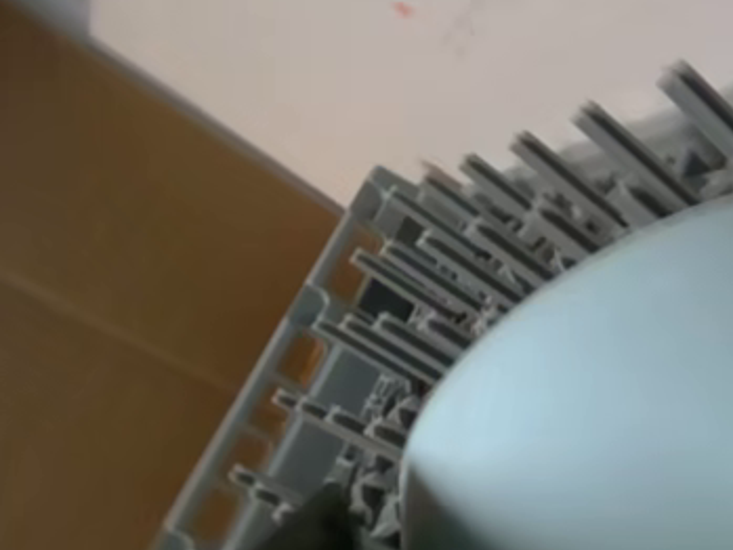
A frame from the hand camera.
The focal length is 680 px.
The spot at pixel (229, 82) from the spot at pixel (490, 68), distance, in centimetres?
About 29.0 cm
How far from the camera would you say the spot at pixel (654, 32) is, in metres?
About 0.314 m
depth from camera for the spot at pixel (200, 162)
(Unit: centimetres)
About 70.7 cm
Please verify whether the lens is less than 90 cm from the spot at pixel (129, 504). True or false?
True
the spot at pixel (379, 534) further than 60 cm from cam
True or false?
False
